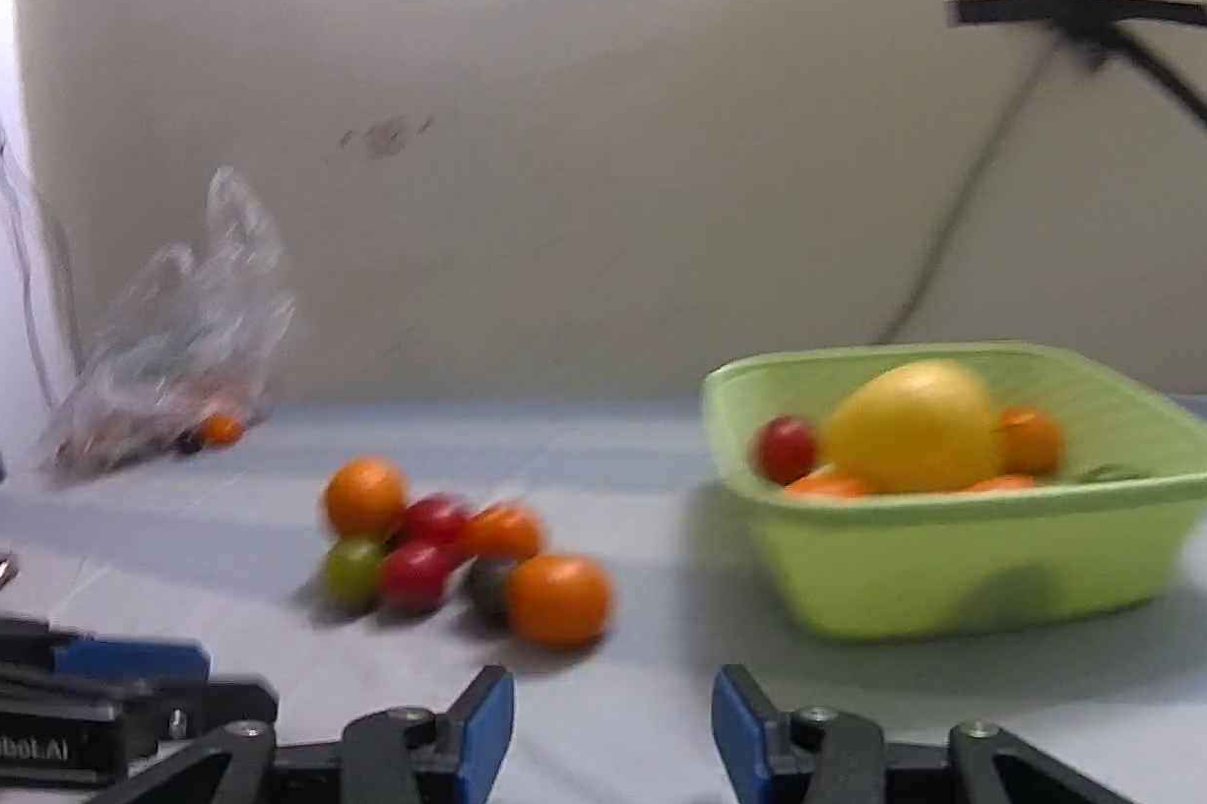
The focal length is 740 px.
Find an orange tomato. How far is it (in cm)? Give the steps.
Pixel: (558, 598)
Edge pixels: (507, 601), (611, 601)
Size in the image = 611 - 507 = 104 px
Actual size ≈ 3.2 cm
Distance from the camera = focal length * actual size / size in the image = 740 * 3.2 / 104 = 22.8 cm
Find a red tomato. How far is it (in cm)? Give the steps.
Pixel: (416, 572)
Edge pixels: (401, 612), (426, 542)
Size in the image = sqrt((426 - 401)^2 + (612 - 542)^2) = 74 px
Actual size ≈ 2.7 cm
Distance from the camera = focal length * actual size / size in the image = 740 * 2.7 / 74 = 27.0 cm
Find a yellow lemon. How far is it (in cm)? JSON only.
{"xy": [914, 429], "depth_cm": 22.0}
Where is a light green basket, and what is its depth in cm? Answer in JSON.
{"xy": [1007, 558], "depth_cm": 17.5}
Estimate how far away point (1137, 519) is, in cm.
16.4
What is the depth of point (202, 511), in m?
0.392
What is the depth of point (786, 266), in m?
0.446
